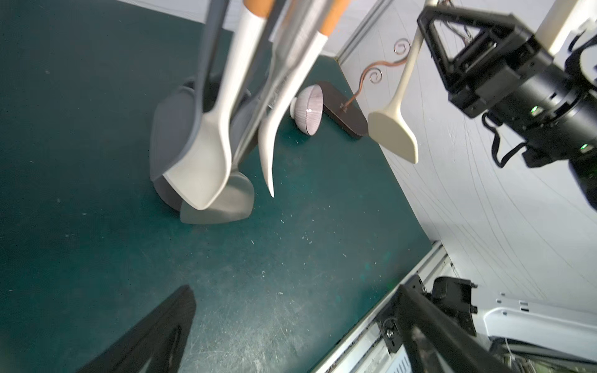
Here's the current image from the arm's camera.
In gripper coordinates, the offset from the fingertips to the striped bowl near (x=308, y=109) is 3.0cm right, 0.7cm up and 43.7cm forward.
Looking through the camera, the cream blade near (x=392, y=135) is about 29.5cm away.
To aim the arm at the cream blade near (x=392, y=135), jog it 13.8cm right and 0.8cm up.
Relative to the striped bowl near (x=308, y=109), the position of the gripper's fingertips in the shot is lower.
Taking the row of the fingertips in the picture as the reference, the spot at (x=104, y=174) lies above it.
